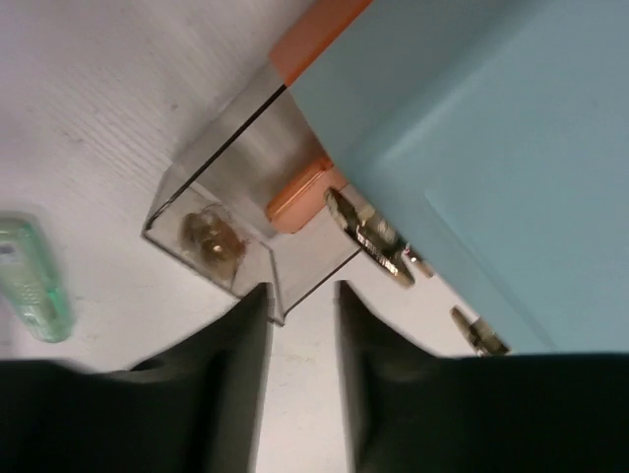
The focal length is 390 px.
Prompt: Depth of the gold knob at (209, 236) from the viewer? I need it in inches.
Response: about 7.7 inches

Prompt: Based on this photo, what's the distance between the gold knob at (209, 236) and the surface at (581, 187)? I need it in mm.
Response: about 158 millimeters

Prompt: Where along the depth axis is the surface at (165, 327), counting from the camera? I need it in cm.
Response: about 27.0 centimeters

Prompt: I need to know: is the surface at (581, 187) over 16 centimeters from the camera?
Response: no

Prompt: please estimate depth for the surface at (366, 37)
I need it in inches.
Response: about 3.9 inches

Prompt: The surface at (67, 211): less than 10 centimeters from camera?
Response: no

